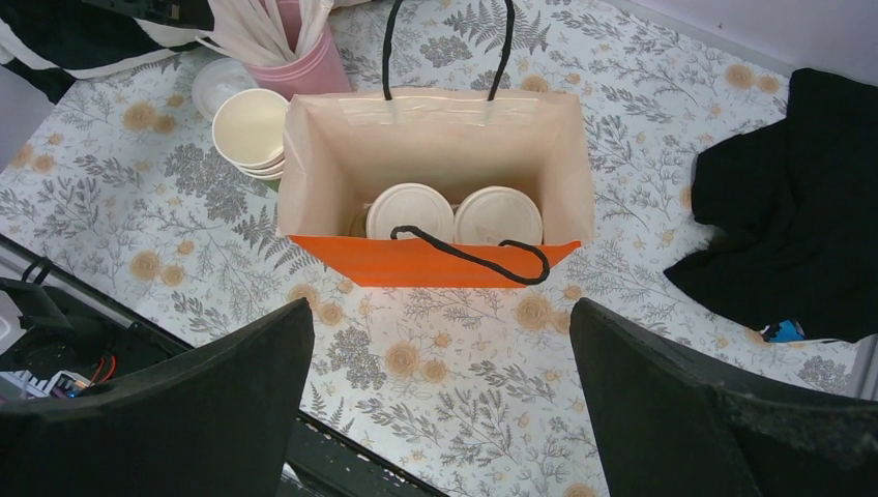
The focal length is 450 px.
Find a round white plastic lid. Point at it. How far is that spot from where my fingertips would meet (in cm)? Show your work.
Where the fingertips would meet: pixel (440, 309), depth ≈ 14.9 cm
Round white plastic lid: pixel (410, 204), depth ≈ 43.8 cm
Ahead = object depth - fingertip depth = 43.8 - 14.9 = 28.9 cm
Right of the fingertips ≈ -3.1 cm
Down from the fingertips ≈ -6.6 cm
Distance = √(ahead² + right² + down²) = √(28.9² + (-3.1)² + (-6.6)²) = 29.8 cm
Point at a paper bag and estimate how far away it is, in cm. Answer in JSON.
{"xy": [462, 142], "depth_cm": 40.9}
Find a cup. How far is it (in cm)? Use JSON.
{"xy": [309, 77], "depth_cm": 49.4}
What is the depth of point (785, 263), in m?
0.503
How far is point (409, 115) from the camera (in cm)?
36.3
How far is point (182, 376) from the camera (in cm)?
8.3
